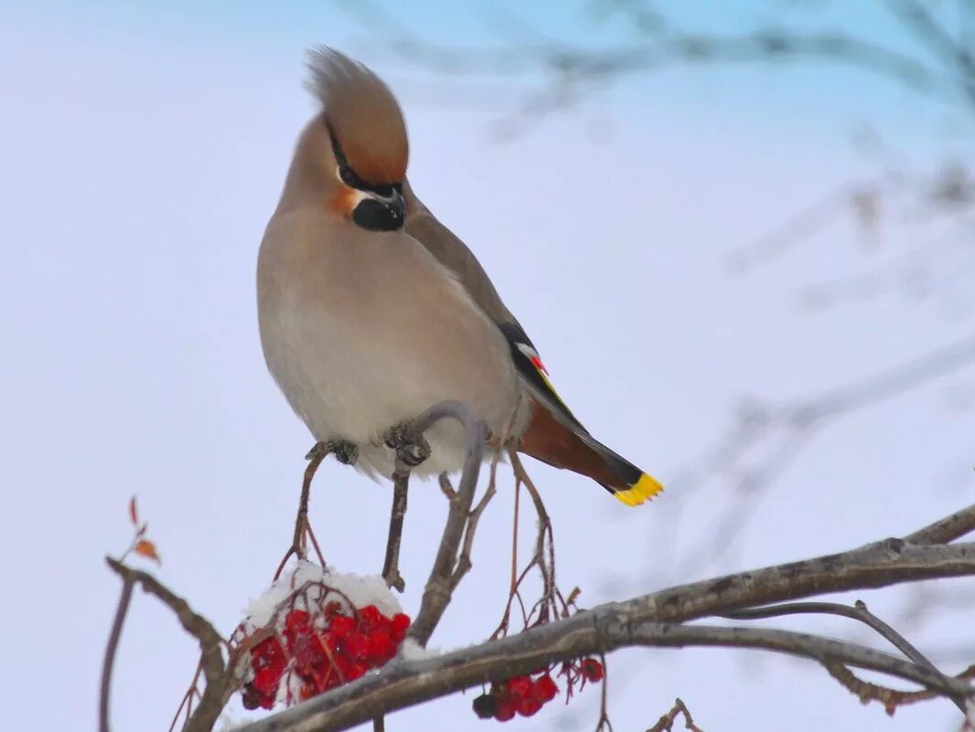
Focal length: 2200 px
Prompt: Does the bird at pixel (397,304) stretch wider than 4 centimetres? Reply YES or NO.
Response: YES

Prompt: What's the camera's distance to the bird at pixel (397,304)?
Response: 65.6 centimetres

